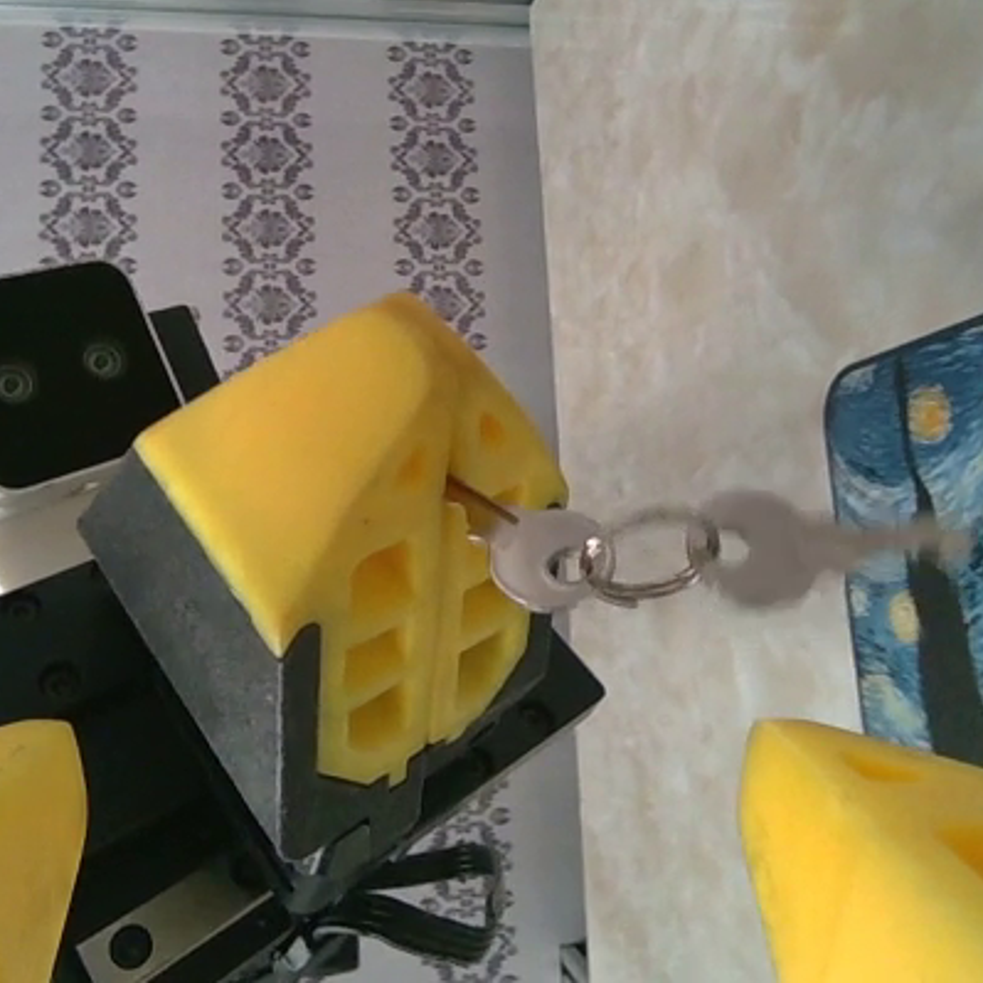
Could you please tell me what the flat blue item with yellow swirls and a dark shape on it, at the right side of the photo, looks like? It looks like a flat mat or pad with a rounded corner, printed with a swirling, starry-night-style painting.
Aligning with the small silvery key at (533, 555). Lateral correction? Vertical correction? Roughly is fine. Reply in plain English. Move 14 millimeters to the right and 8 millimeters up.
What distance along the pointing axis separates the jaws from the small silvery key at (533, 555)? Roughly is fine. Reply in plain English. About 25 millimeters, forward only.
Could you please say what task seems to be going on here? A robot gripper with yellow fingers seems to be holding or handing over a pair of keys joined by a metal ring.
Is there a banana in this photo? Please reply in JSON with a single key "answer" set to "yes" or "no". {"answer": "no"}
